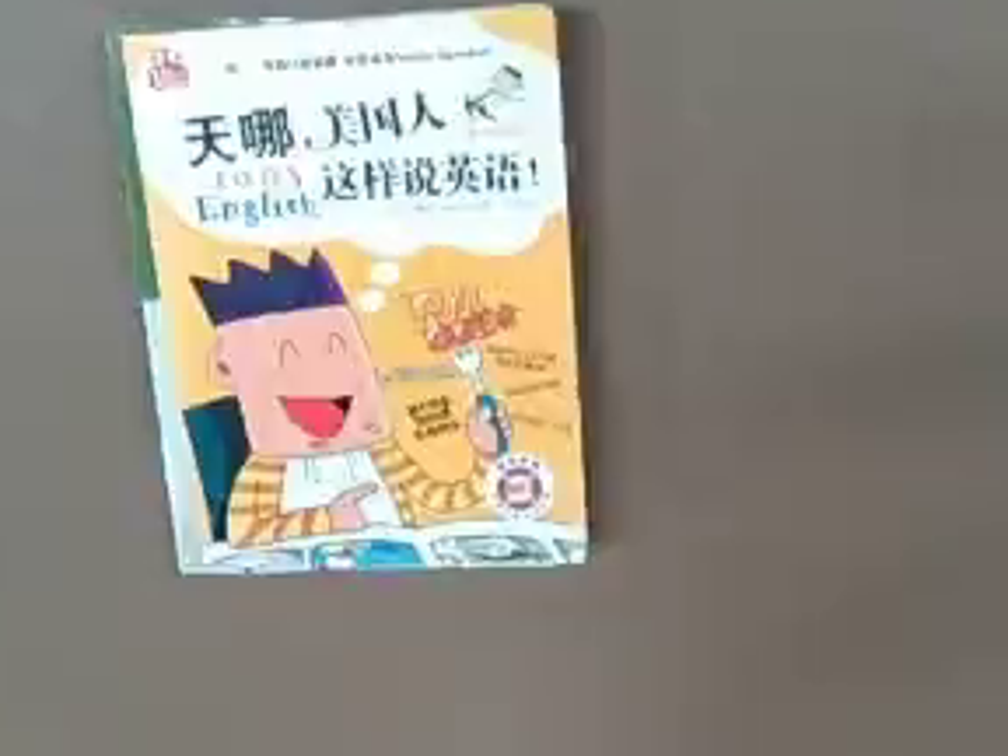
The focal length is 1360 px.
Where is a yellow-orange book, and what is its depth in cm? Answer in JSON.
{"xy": [362, 292], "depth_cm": 57.8}
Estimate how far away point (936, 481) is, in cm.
61.4
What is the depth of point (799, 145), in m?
0.572
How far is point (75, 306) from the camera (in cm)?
60.7
